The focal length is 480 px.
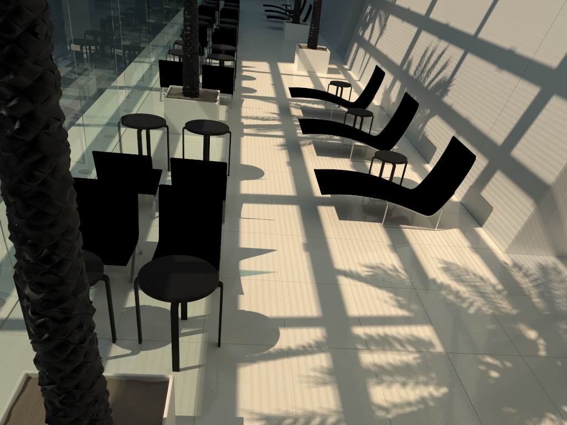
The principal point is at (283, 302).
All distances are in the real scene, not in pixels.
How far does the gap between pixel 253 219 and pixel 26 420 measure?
4.43 meters

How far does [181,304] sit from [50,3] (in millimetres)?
3653

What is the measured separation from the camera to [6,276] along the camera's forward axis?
4.54 m

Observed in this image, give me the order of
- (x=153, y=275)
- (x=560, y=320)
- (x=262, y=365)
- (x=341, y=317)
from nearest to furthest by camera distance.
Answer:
(x=153, y=275), (x=262, y=365), (x=341, y=317), (x=560, y=320)

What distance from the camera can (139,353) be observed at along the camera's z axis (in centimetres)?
442

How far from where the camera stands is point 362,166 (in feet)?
29.8

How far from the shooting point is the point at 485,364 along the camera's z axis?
15.9 feet

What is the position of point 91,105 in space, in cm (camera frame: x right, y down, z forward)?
(-258, -264, 648)

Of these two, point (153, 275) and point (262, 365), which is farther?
point (262, 365)

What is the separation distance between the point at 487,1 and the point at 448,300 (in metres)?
6.61

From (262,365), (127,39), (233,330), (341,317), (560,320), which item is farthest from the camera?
(127,39)

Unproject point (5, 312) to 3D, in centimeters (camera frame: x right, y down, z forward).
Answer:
(-262, 10, 455)

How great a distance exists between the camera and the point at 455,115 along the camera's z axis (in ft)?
29.6

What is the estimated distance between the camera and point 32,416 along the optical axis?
3.01 meters

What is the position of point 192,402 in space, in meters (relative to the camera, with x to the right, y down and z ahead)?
(-0.75, 0.84, 4.02)

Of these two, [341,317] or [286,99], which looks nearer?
[341,317]

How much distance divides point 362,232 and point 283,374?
3179 mm

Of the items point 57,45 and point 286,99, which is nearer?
point 57,45

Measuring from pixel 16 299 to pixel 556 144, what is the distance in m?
6.75

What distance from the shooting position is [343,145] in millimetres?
9927

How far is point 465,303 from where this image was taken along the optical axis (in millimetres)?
5699

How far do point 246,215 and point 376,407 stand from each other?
3.69 meters

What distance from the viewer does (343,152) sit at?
31.5 ft
